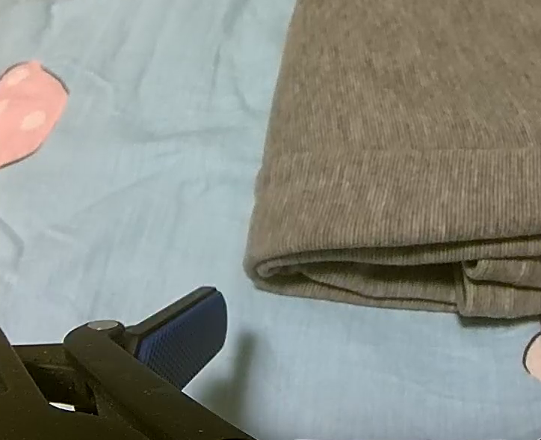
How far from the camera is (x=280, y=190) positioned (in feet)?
0.589

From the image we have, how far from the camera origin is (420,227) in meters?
0.158

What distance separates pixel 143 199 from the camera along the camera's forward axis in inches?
8.57

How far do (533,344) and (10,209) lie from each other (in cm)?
20.8

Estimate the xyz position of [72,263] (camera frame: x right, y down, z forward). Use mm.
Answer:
(-75, 17, 200)

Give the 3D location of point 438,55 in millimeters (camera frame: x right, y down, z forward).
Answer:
(62, -62, 199)

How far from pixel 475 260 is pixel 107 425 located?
12.7 centimetres

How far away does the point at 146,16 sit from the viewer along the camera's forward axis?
0.307 meters

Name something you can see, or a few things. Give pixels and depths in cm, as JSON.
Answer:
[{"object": "light blue bedsheet", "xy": [60, 201], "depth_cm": 22.1}]

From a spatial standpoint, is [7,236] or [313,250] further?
[7,236]

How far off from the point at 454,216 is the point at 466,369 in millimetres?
50

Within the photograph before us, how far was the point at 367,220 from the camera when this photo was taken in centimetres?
16.3

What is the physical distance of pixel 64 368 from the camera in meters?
0.094

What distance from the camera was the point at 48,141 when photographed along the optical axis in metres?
0.247

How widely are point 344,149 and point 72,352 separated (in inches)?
4.52

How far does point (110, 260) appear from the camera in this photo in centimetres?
20.0

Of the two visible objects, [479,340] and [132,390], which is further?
[479,340]

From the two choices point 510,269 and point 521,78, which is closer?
point 510,269
